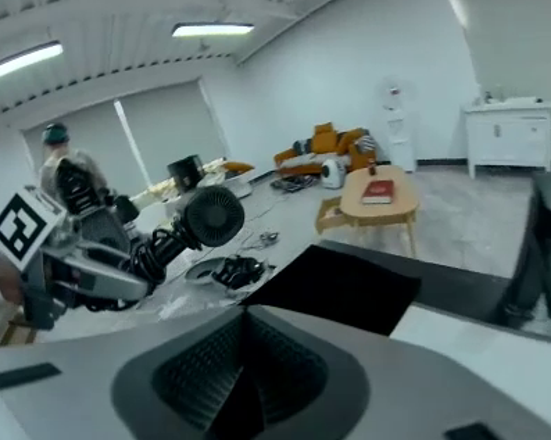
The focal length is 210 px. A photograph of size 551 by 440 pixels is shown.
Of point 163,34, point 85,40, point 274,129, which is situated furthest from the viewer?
point 274,129

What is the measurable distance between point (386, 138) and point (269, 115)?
7.938 ft

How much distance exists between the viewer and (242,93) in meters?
4.15

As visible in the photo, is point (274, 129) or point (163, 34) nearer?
point (163, 34)

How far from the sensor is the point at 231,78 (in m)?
3.93

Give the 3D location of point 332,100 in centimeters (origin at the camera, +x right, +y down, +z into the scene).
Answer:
(100.4, -198.3, 319.2)

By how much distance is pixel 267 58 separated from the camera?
3.46 meters

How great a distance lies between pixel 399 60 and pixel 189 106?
12.242ft

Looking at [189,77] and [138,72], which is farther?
[189,77]

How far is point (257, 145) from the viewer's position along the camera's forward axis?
4.57m

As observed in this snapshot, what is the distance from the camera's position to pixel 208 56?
3.46 meters

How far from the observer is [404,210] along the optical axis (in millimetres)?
1103

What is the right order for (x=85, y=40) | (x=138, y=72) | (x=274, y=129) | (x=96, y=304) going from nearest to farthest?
(x=96, y=304)
(x=85, y=40)
(x=138, y=72)
(x=274, y=129)

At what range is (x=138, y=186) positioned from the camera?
3.30 meters

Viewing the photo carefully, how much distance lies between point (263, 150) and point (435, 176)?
3.46 metres

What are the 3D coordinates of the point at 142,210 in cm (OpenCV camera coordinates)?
(-231.7, -14.4, 320.6)

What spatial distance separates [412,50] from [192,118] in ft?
12.88

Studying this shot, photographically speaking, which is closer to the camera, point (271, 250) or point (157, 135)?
point (271, 250)

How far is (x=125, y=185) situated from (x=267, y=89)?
11.114 ft

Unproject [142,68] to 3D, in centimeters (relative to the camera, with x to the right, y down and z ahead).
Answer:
(-235.8, -275.3, 276.6)

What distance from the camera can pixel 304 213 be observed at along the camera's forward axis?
251.9 centimetres

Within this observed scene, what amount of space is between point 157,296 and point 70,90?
141.98 inches

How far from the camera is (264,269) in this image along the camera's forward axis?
1.63 meters
